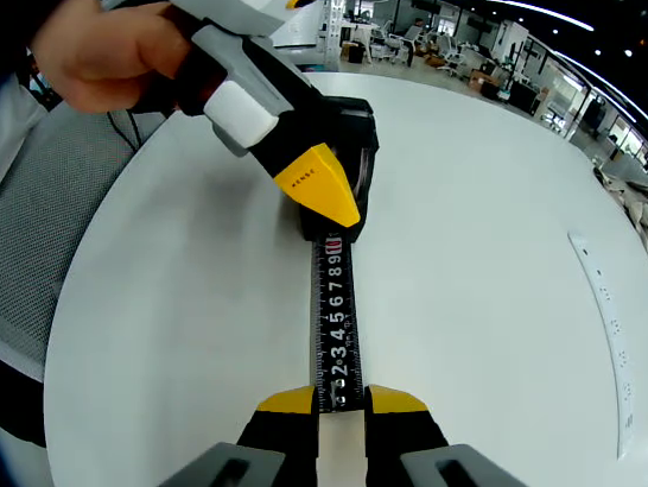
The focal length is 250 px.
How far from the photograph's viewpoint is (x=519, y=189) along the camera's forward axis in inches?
9.40

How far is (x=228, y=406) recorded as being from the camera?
0.11 meters

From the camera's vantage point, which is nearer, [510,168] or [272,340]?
[272,340]

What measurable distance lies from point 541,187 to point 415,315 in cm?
30.4

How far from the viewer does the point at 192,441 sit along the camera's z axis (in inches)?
3.72

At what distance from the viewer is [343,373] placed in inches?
4.29

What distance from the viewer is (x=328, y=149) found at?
122mm

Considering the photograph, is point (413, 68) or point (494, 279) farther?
point (413, 68)

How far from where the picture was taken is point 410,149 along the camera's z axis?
10.30 inches

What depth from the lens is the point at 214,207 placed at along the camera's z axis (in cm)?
19.9

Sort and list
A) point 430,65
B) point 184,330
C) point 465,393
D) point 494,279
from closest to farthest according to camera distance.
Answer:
point 465,393
point 184,330
point 494,279
point 430,65

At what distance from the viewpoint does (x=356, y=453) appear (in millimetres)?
97

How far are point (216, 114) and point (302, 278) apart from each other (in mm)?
109

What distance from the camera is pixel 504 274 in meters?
0.16

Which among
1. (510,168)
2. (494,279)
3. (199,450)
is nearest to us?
(199,450)

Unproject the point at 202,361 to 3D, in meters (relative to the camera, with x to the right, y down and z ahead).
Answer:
(-0.074, 0.067, 0.125)

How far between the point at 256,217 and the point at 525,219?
267 mm

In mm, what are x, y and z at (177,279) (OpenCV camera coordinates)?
(-105, 23, 157)

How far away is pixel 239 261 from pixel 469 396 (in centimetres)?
17.4

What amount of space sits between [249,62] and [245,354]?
0.16 metres

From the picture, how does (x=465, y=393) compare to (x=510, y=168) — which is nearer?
(x=465, y=393)

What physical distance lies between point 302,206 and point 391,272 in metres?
0.07

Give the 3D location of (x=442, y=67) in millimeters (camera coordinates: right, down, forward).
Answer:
(2065, -3362, 3442)
